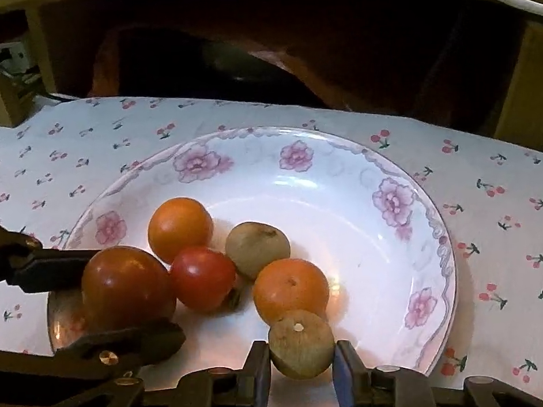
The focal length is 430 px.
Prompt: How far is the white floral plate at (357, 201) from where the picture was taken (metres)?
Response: 0.221m

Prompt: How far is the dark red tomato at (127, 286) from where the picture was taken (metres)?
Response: 0.154m

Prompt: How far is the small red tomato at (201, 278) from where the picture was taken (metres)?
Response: 0.176m

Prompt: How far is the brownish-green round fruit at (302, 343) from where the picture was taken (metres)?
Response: 0.138m

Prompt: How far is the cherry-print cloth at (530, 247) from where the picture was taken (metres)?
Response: 0.216m

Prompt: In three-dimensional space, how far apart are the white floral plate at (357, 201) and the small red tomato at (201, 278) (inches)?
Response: 3.6in

